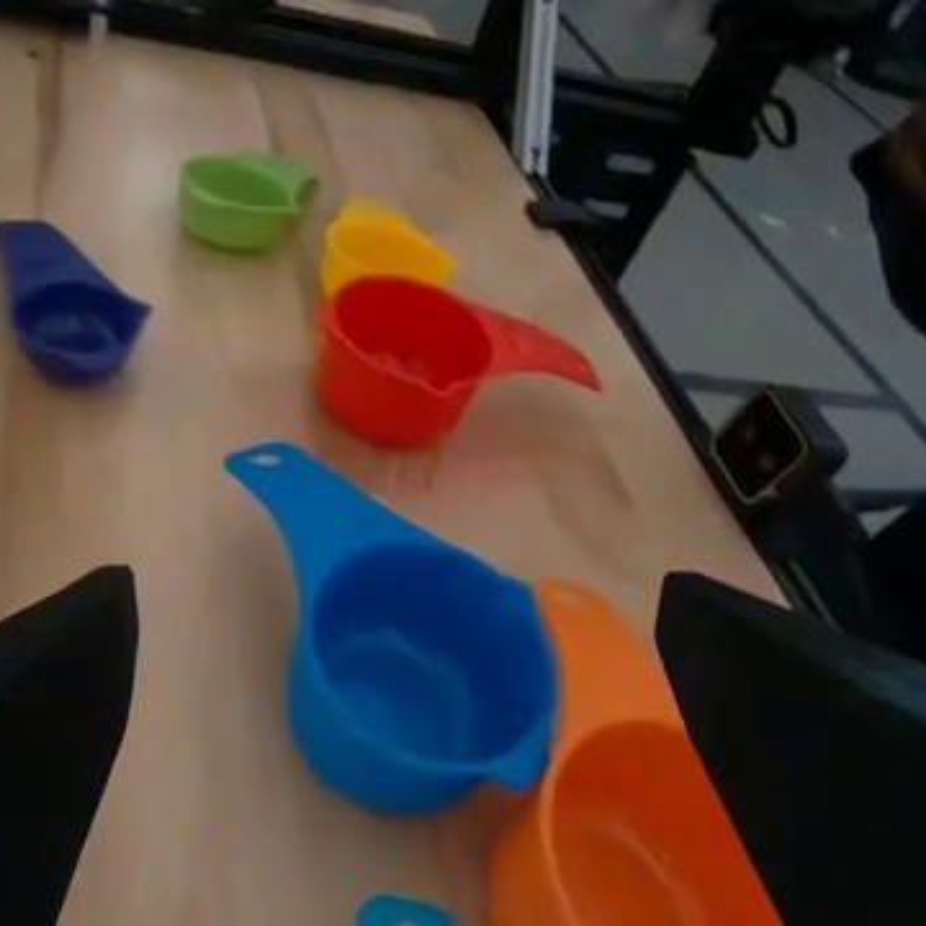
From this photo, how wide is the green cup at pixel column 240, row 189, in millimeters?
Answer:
around 63 mm
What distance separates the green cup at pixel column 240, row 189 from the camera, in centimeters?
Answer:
around 45.3 cm
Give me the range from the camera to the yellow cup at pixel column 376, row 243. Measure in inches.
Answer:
around 17.2 in
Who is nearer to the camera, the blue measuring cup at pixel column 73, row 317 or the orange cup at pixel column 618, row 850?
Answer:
the orange cup
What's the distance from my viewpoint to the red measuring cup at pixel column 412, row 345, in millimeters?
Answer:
around 393 mm
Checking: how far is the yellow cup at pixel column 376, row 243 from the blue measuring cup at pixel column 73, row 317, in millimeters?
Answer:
around 165 mm
